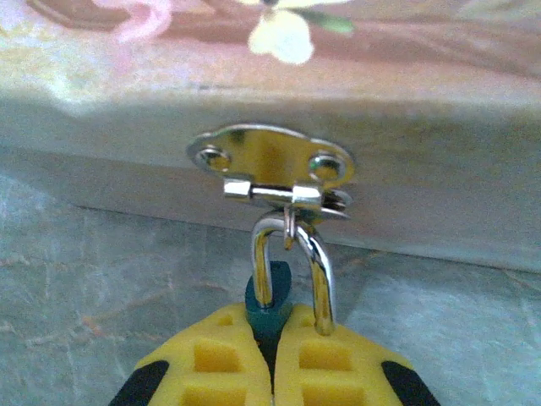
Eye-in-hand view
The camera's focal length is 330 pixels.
closest to lens, the hasp at [270, 161] or the padlock at [269, 294] = the hasp
spatial distance the hasp at [270, 161] to the padlock at [269, 294] = 4 cm
the spot at [330, 340]/the spot at [113, 317] closer to camera = the spot at [330, 340]
distance camera to the spot at [156, 375] = 6 cm
the spot at [73, 312] behind the spot at [517, 335] (depth) = 3 cm
camera depth of the spot at [309, 250] = 7 cm
viewer distance to the spot at [319, 266] = 7 cm
